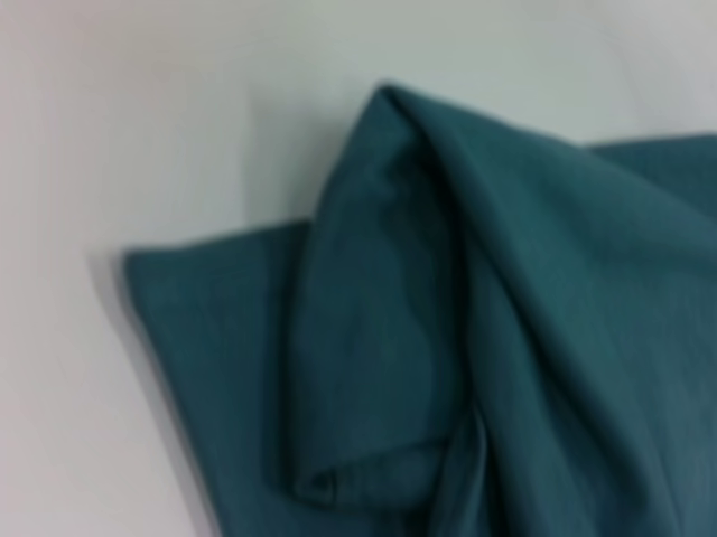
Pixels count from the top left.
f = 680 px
**Work out whether the spot at (122, 333) or the spot at (663, 82) is the more distant one.**
spot at (663, 82)

**Which sits closer to the camera, the spot at (42, 332) or the spot at (372, 126), in this frame?**
spot at (42, 332)

**please estimate depth for the spot at (561, 346)
[centimetres] Digits only.**
26.2

**Work out how far the spot at (279, 48) is from the spot at (372, 126). [centimetres] Digits only.**
5.2

**depth of the spot at (461, 327)
[centimetres] Digits only.**
26.2

**How far is the spot at (461, 327) away from the spot at (663, 82) in centimetres? Digits only.**
28.6

**What's the depth of the spot at (279, 48) in this frame in centimetres? Digits only.**
27.8

